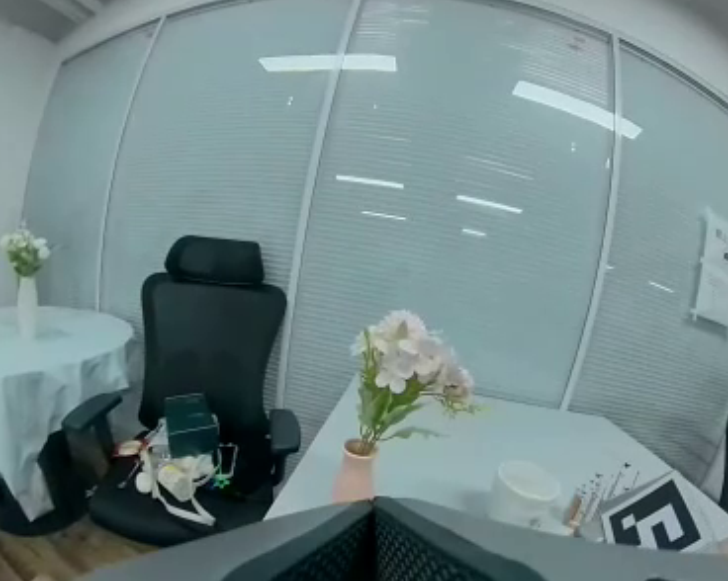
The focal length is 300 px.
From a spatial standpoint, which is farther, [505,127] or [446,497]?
[505,127]

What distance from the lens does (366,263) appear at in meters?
1.073

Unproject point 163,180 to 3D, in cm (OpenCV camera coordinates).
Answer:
(-90.0, -52.4, 122.6)

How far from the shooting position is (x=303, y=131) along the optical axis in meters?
1.120

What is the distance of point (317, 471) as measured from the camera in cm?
44.6

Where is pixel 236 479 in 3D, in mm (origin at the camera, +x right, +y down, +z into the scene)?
(-399, 557, 754)

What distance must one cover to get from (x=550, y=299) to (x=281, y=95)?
4.279 ft

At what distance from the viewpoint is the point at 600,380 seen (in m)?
0.938

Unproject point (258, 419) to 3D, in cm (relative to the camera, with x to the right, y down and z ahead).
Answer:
(-39.8, 46.6, 100.1)

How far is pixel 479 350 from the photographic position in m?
1.009

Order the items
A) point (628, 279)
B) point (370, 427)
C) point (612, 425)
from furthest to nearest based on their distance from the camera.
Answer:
point (628, 279), point (612, 425), point (370, 427)

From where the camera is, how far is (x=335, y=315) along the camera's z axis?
109.0 cm

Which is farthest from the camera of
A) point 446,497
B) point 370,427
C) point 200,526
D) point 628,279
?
point 628,279

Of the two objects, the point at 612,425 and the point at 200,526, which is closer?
the point at 200,526

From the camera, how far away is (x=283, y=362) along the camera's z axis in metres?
1.117

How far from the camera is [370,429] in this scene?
12.64 inches

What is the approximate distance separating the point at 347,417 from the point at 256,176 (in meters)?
0.974

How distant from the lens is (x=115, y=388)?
811 millimetres

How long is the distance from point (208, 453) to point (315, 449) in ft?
1.584

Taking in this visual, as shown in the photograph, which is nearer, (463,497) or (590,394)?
(463,497)

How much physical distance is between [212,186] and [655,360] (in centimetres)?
197.8

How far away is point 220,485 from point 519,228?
4.218 ft

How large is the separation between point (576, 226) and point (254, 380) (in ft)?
4.300
